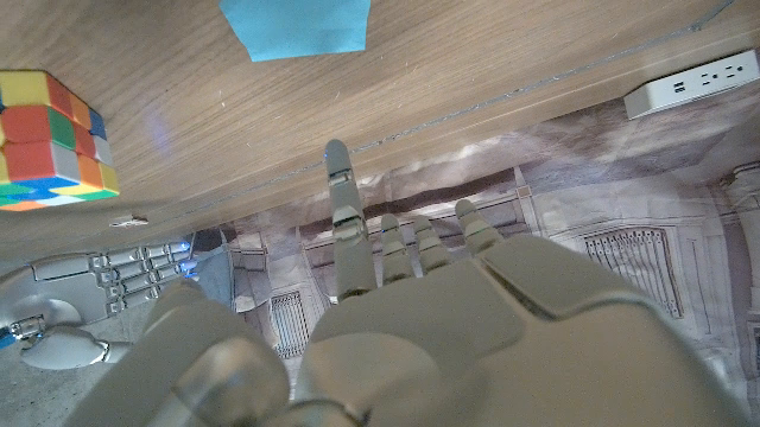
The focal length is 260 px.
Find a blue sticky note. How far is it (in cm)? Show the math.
Pixel: (286, 29)
Edge pixels: (234, 30), (365, 30)
Size in pixels = 365 - 234 = 131 px
Actual size: about 7.4 cm
Depth = focal length * actual size / size in pixels = 260 * 7.4 / 131 = 14.7 cm
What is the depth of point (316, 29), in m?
0.154
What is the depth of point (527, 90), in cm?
36.4
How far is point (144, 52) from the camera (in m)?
0.145
